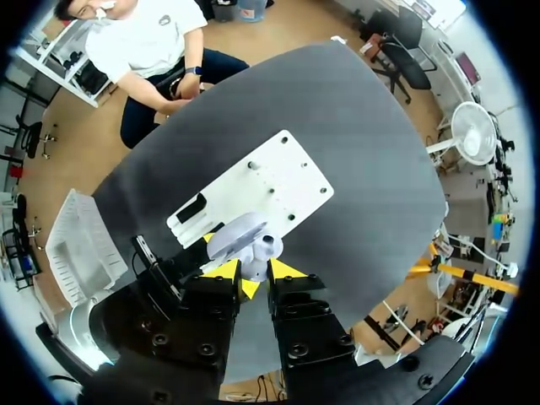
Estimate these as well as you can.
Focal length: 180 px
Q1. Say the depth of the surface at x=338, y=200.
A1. 0.336 m

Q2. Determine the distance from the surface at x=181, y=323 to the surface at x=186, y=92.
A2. 0.711 m

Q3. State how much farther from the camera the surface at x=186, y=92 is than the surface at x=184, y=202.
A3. 0.226 m

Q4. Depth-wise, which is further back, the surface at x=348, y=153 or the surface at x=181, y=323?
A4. the surface at x=348, y=153

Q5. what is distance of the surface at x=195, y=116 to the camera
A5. 0.333 m

